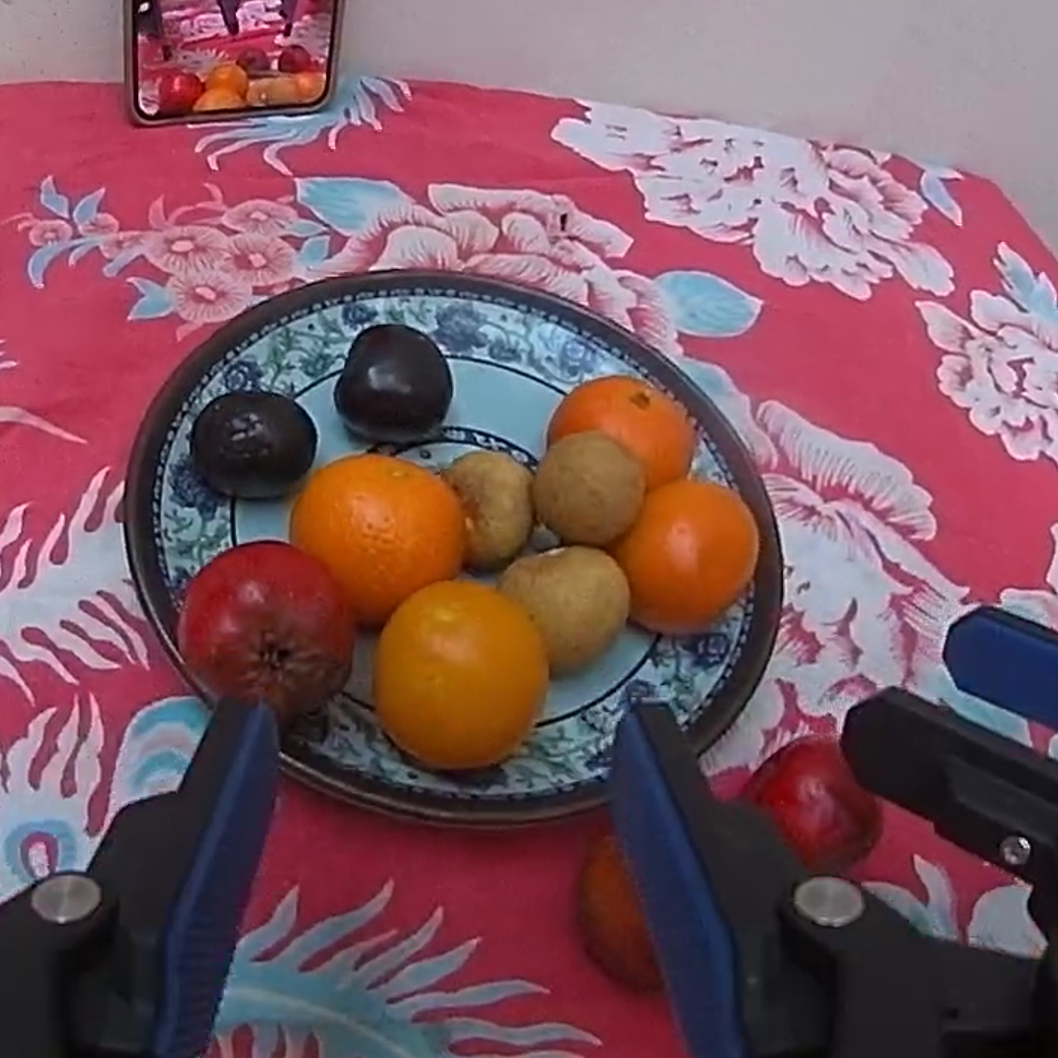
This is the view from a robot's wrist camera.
- In the real world, how wide is the tan round fruit at [589, 480] in cm?
- 2.3cm
- What's the z-distance of the red fruit at [263, 628] from the camera in cm?
- 14.8cm
- The blue patterned plate at [514, 344] or the tan round fruit at [589, 480], farther from camera?
- the blue patterned plate
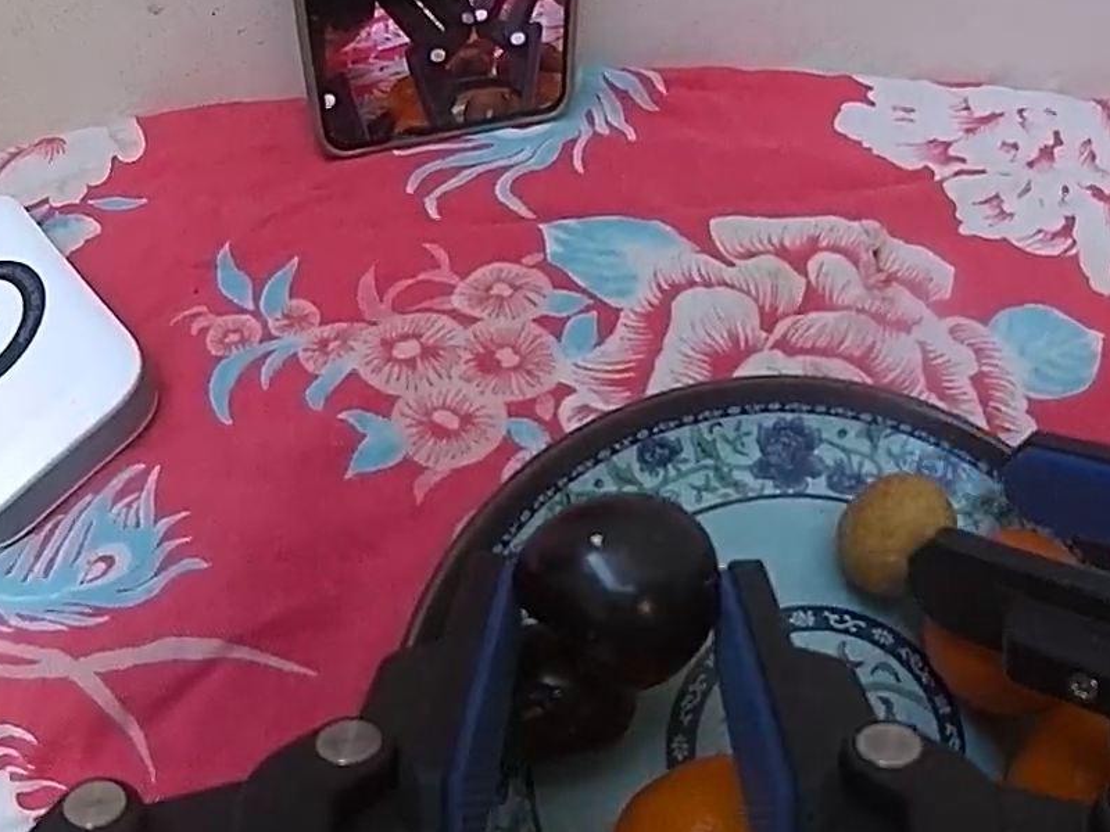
- In the real world, how wide is the dark round fruit at [619, 577] in cm?
- 2.7cm
- What's the z-distance of the blue-patterned plate at [766, 458] from the camera in cm?
- 17.2cm
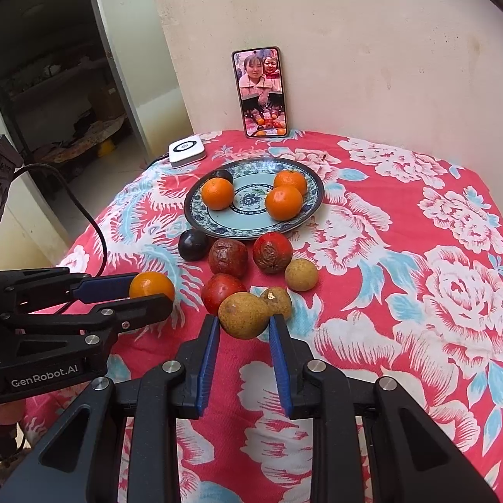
- In the real world, how wide is the brownish-yellow round fruit at [243, 315] in cm?
- 2.5cm
- What's the z-distance of the red fruit at [271, 254] from the camera in cm?
- 16.8cm
